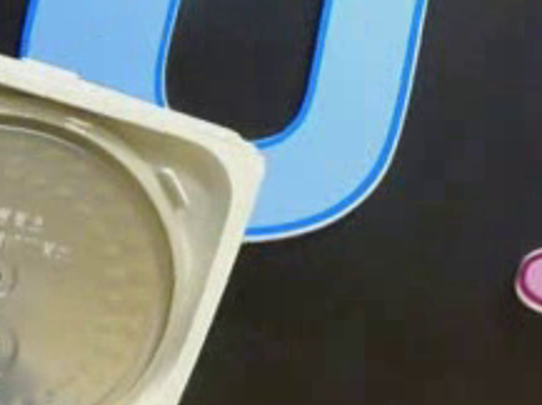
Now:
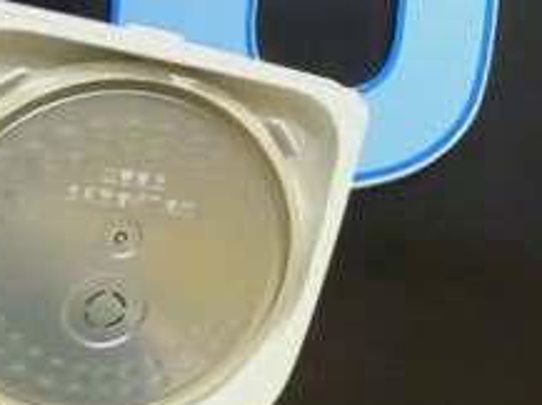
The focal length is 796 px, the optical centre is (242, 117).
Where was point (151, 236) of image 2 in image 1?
[25, 277]
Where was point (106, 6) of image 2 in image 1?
[15, 35]
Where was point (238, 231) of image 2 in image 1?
[117, 279]
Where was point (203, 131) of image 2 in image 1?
[87, 174]
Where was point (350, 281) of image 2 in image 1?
[236, 336]
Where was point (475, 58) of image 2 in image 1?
[389, 117]
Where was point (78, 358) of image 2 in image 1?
out of view
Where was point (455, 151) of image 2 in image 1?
[360, 211]
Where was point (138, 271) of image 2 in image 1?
[10, 311]
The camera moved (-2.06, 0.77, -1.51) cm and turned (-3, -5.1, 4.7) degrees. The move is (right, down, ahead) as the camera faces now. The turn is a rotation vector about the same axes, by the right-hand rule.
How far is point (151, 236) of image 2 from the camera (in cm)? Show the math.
Same point in image 1: (25, 277)
Lens distortion: too large to triangulate
Estimated depth ≈ 40.8 cm
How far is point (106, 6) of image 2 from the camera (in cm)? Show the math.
Same point in image 1: (15, 35)
Lens distortion: too large to triangulate
Estimated depth ≈ 61.1 cm
